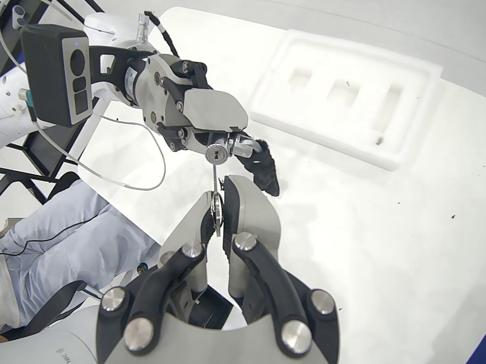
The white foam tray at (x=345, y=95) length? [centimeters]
32.4 cm

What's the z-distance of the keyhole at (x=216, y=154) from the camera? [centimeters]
16.4 cm

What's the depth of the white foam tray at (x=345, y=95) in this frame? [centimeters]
40.1 cm

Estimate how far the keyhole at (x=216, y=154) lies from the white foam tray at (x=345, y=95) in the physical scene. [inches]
14.9 in

